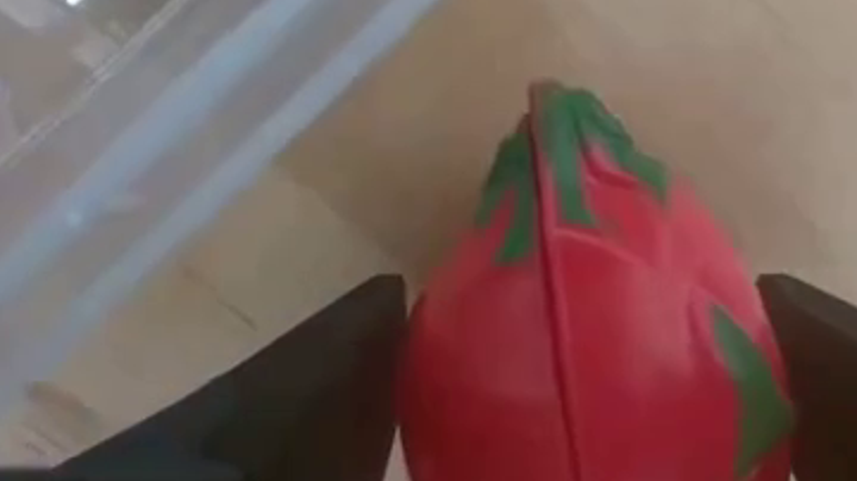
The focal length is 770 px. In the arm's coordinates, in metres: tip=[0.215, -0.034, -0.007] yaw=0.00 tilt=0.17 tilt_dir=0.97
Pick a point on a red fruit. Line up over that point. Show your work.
Red fruit: pixel (596, 410)
Where the gripper would land: (592, 298)
Error right in the picture ≈ -0.006 m
Error up in the picture ≈ 0.003 m
Picture right, in the arm's axes = (cos(yaw), sin(yaw)) = (cos(0.00), sin(0.00)) = (1.000, 0.000)
Picture up, in the arm's axes = (-sin(yaw), cos(yaw)) = (0.000, 1.000)
Move = error right × picture right + error up × picture up = -0.006 × (1.000, 0.000) + 0.003 × (0.000, 1.000) = (-0.006, 0.003) m
Target = tip + move = (0.215, -0.034) + (-0.006, 0.003) = (0.209, -0.031) m
Distance to move = √((-0.006)² + 0.003²) = 0.007 m
Lined up already (within 0.02 m)? 0.007 < 0.02, so yes
